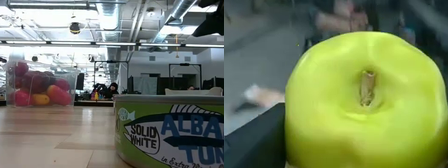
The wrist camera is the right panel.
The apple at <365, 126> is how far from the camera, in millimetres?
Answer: 90 millimetres
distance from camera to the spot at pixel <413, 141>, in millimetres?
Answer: 89 millimetres
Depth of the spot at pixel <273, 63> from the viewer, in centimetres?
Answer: 317.1 centimetres
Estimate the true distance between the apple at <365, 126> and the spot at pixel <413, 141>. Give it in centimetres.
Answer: 1.6 centimetres
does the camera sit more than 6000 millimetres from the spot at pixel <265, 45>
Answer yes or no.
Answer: No
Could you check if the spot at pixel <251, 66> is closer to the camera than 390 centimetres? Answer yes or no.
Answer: Yes
